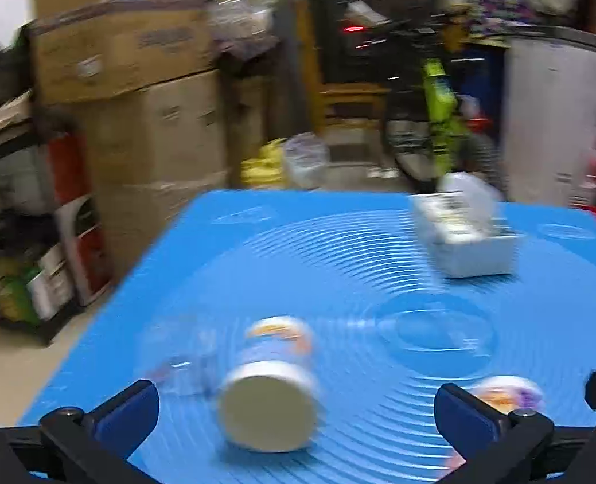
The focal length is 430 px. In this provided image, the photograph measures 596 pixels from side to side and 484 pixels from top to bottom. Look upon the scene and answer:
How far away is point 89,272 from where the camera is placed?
3.935 feet

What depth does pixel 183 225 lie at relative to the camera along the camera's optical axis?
2.008 ft

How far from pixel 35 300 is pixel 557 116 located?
1775 mm

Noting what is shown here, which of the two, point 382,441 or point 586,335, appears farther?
point 586,335

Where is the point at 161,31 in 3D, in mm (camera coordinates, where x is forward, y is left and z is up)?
(974, 347, 549)

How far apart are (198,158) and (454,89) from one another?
2.522 ft

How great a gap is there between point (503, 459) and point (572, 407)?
0.959ft

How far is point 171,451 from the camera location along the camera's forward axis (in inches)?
10.63

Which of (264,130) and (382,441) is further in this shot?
(264,130)

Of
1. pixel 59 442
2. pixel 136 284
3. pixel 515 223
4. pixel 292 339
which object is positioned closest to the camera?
pixel 59 442

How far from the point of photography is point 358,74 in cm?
302.6

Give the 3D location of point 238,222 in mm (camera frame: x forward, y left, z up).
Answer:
(610, 84, 29)

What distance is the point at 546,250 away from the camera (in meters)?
0.51

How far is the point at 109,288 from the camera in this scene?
128.0 centimetres

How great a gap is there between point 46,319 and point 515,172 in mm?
1931

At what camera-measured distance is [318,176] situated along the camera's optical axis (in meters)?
1.93

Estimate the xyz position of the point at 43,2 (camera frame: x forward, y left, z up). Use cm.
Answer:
(80.0, 61.8, 60.9)

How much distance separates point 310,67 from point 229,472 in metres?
2.03

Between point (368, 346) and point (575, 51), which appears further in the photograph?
point (575, 51)

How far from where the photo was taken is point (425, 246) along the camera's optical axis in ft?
1.70

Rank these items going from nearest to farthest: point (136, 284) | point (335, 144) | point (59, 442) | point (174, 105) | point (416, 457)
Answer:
point (59, 442) < point (416, 457) < point (136, 284) < point (174, 105) < point (335, 144)

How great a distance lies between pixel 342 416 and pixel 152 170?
898mm

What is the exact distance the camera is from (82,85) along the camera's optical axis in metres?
0.88
